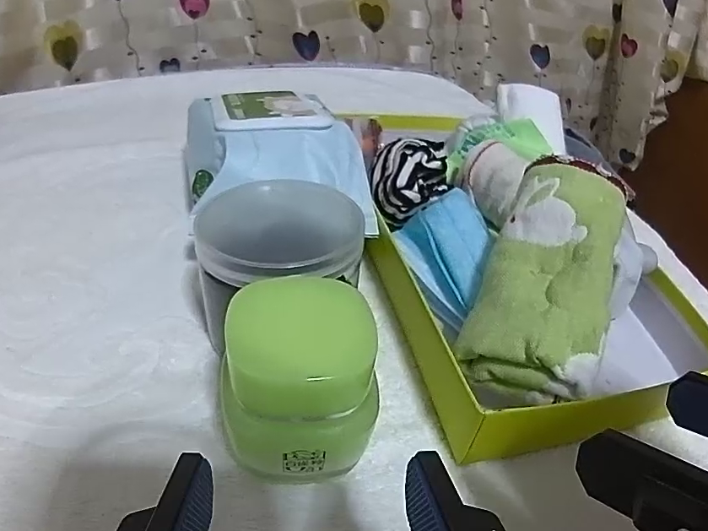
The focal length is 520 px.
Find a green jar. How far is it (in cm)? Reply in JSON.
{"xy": [299, 383], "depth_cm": 14.7}
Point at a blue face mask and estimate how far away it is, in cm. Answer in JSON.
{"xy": [295, 139], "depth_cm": 25.4}
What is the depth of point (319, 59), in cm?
70.8
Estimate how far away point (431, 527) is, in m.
0.10
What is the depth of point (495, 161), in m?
0.28
